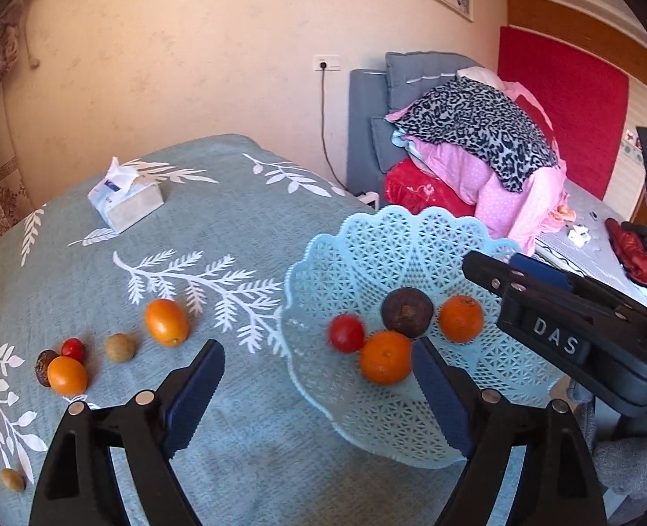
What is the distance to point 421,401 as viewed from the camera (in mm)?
170

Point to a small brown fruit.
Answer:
(12,479)

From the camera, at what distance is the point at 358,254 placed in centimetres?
24.2

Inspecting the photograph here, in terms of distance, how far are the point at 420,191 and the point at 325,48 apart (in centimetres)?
92.7

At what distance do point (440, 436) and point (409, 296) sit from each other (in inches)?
4.23

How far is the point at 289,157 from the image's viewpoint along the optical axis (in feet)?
4.560

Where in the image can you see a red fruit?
[346, 333]

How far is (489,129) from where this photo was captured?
927 mm

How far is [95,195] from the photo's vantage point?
309mm

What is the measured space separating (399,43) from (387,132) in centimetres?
76.5

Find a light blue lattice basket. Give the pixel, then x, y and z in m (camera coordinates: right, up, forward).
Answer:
(413, 250), at (0.087, 0.012, 0.251)

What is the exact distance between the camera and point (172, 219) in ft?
1.073

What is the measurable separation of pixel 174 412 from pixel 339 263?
18.6 cm

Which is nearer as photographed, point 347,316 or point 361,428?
point 361,428

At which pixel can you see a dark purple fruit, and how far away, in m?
(407, 312), 0.196 m

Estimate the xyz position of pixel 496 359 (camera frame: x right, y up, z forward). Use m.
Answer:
(0.143, -0.078, 0.179)

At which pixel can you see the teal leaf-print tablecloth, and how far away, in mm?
[241, 224], 323 mm

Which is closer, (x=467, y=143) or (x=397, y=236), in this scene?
(x=397, y=236)

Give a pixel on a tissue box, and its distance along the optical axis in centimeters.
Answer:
(125, 200), 29.5 centimeters

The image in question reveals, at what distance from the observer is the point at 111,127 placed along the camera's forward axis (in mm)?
728

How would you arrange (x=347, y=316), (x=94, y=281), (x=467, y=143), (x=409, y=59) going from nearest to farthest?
(x=347, y=316)
(x=94, y=281)
(x=467, y=143)
(x=409, y=59)

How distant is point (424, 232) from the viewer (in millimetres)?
248

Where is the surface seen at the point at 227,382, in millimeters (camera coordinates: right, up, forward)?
(-72, -90, 180)
